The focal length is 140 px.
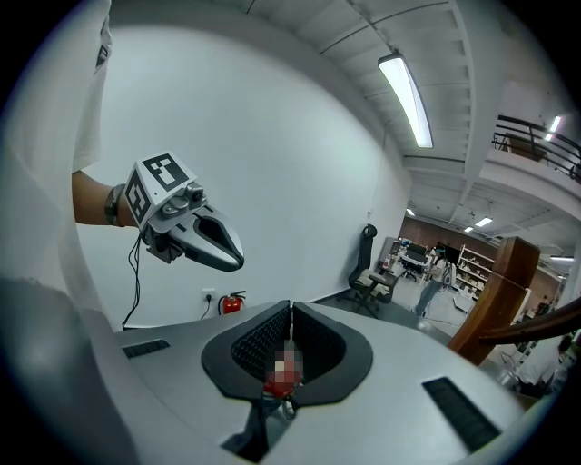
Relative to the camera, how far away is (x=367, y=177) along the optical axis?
4.623 feet

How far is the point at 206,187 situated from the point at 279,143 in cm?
53.5

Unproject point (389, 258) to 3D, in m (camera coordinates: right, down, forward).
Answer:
(1.362, 0.334, 1.669)

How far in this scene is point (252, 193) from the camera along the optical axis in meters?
0.832

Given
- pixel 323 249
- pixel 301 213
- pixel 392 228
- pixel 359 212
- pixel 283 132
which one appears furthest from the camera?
pixel 392 228

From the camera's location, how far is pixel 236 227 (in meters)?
0.840

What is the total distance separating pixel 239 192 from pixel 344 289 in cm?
193.8

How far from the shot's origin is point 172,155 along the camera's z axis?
14.3cm

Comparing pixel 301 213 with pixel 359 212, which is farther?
pixel 359 212

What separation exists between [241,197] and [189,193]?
68.3cm

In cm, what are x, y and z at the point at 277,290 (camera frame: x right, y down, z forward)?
(-13.4, 50.7, 119.5)

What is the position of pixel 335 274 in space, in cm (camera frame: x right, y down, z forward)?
(54.2, 50.5, 164.3)

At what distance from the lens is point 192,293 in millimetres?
772

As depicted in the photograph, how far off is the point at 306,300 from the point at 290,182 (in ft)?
4.153

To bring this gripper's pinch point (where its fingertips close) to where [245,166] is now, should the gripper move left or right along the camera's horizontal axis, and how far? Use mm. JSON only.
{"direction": "left", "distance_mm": 272}

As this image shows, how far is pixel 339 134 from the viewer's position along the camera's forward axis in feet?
3.375

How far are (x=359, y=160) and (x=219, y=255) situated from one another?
1.586m

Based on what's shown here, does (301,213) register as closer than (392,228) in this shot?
Yes

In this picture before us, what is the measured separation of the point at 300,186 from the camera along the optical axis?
0.997 m

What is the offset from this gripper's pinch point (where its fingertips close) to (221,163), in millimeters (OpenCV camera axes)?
(-393, -450, 569)

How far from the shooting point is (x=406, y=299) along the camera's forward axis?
95.74 inches

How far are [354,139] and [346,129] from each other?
14.6 centimetres

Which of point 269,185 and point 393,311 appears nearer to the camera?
point 269,185

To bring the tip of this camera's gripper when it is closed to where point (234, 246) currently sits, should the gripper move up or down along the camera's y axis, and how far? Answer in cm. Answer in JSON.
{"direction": "up", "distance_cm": 3.5}

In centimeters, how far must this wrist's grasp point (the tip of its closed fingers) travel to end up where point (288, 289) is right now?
125.6

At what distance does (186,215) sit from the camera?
0.164m

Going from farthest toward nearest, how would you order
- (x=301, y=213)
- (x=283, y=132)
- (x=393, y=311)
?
(x=393, y=311) > (x=301, y=213) > (x=283, y=132)
